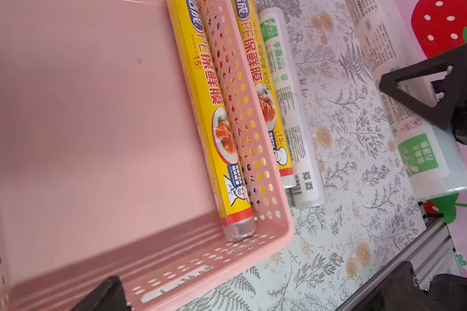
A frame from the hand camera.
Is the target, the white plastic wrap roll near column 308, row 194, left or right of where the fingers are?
Right

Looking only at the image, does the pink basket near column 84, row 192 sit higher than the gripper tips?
Yes

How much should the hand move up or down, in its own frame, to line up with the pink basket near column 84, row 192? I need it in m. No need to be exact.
Down by 0.09 m

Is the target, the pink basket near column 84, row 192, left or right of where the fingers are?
Left

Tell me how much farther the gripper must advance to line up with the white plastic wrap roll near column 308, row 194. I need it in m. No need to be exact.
0.23 m

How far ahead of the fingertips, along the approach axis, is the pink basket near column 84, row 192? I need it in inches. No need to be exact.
6 in

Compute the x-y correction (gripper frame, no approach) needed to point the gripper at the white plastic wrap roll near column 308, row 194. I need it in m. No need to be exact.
Right by 0.07 m, down by 0.16 m

